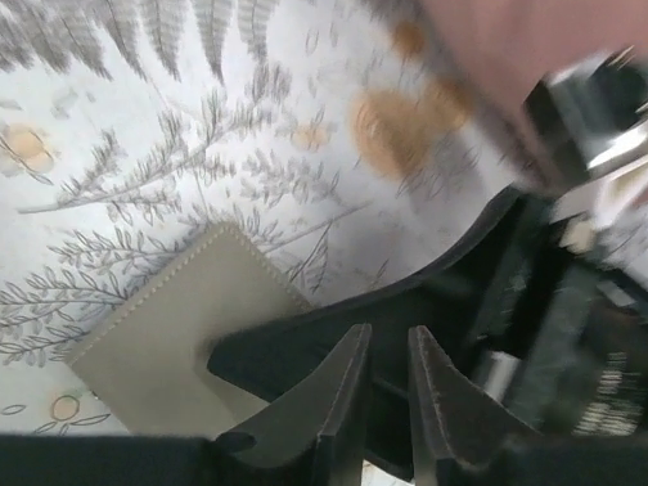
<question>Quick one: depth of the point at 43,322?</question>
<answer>20.0 cm</answer>
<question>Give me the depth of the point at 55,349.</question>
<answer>19.9 cm</answer>
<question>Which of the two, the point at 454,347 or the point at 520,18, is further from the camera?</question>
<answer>the point at 520,18</answer>
